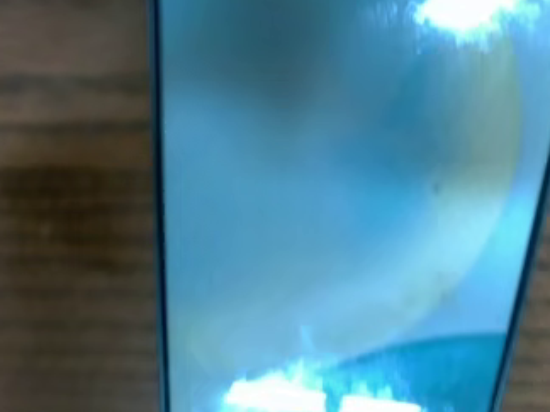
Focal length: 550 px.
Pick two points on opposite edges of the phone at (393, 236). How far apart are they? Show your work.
True span ≈ 7.5 cm
Edges: (158, 236), (537, 236)
Span in pixels = 537 - 158 = 379 px
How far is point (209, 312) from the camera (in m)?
0.113
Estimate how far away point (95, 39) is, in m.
0.102
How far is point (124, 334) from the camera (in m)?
0.125
